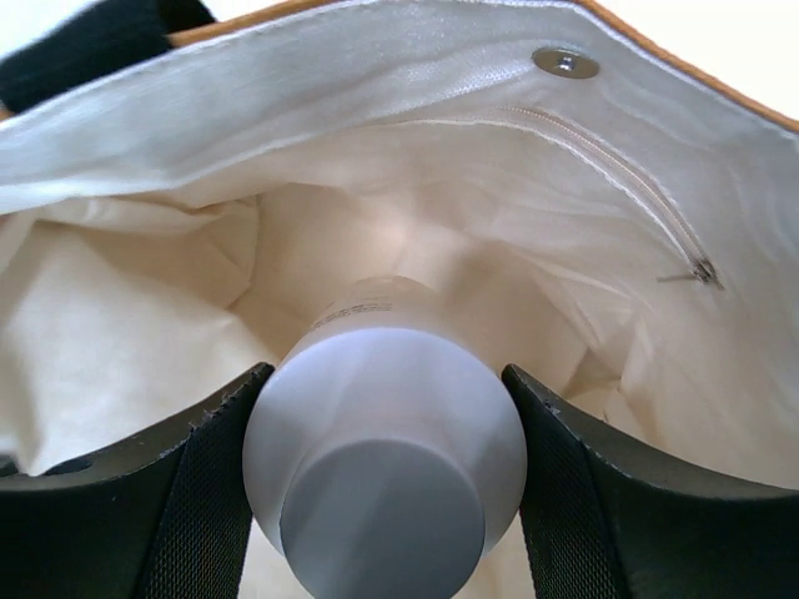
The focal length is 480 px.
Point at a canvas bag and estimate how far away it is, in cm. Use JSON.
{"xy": [125, 300], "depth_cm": 21.2}
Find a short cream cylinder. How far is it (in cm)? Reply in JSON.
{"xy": [381, 474], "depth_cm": 8.3}
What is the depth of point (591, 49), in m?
0.087
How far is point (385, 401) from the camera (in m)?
0.093
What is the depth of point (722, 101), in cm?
8.3
